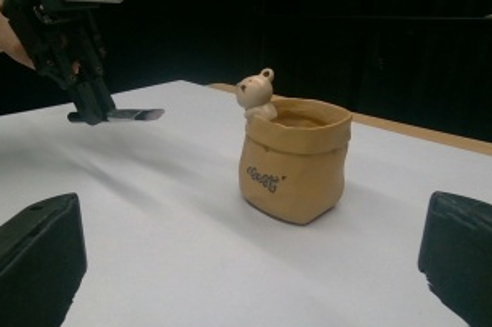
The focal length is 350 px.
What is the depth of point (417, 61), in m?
1.825
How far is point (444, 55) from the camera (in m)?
1.714
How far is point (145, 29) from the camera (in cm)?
119.8
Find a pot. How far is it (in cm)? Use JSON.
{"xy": [292, 161], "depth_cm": 24.1}
